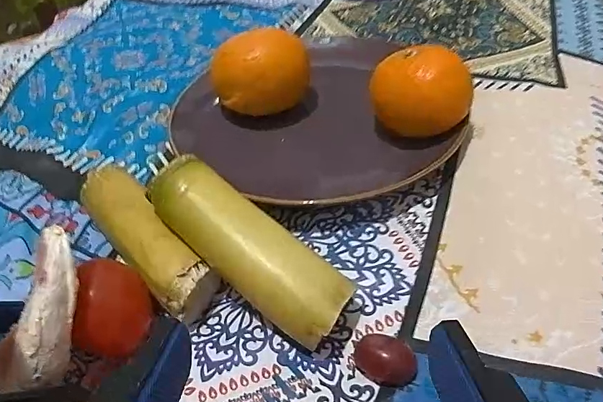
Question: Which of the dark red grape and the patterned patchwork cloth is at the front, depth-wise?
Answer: the dark red grape

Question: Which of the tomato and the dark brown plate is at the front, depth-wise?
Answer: the tomato

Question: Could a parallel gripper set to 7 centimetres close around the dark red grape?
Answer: yes

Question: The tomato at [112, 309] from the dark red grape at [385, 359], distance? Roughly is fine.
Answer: 13 centimetres

